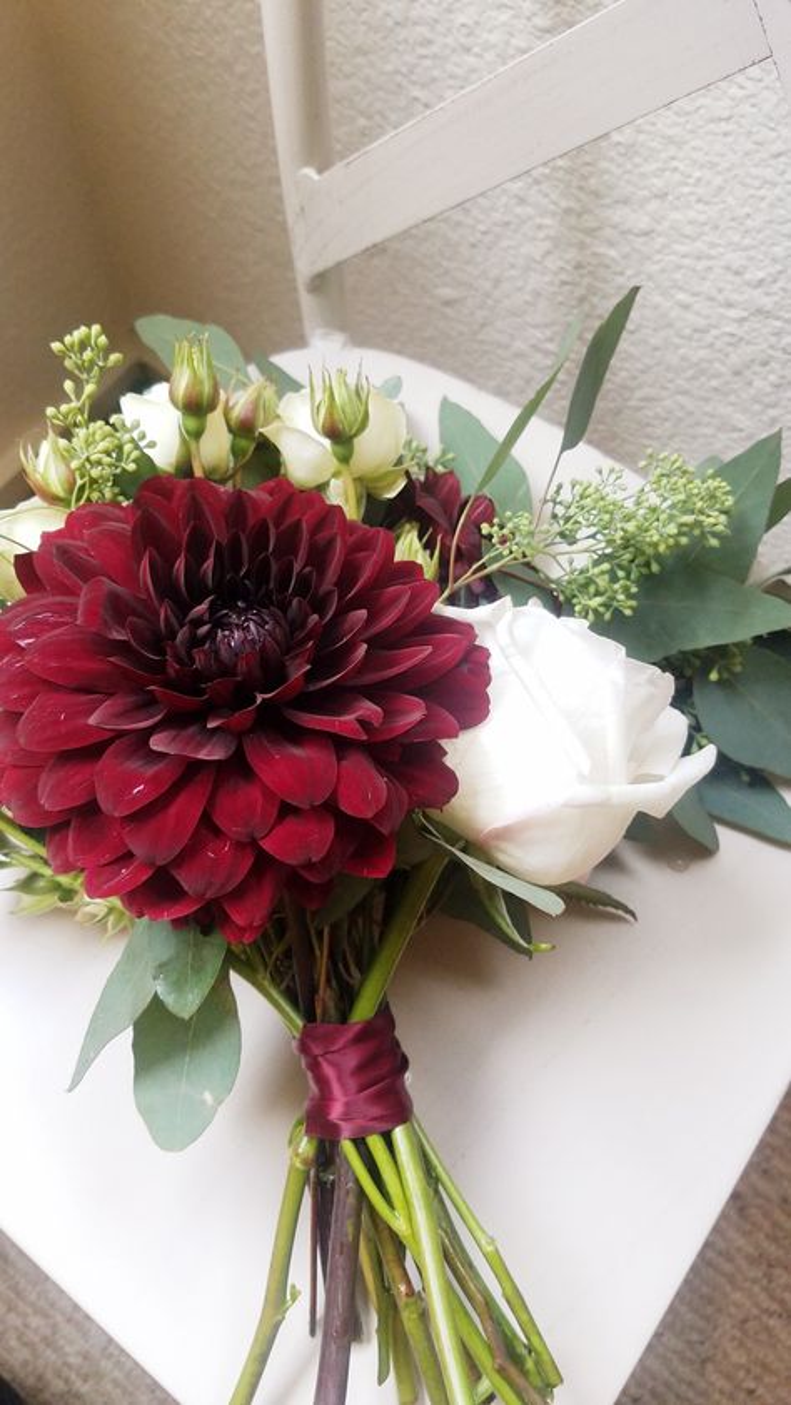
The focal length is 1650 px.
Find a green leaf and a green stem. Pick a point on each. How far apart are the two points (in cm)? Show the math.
Green leaf: pixel (186, 1065), depth ≈ 55.7 cm
Green stem: pixel (491, 1260), depth ≈ 55.0 cm
Gap in the image plane ≈ 12.1 cm
Depth gap = 55.7 - 55.0 = 0.7 cm
Total distance = √(gap in the image plane² + depth gap²) = √(12.1² + 0.7²) = 12.1 cm
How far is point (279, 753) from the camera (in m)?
0.48
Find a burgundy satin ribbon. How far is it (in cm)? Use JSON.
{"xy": [354, 1078], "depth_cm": 55.7}
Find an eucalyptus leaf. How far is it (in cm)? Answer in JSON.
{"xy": [594, 371], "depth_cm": 61.4}
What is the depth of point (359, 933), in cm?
59.1
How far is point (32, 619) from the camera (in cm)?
50.2
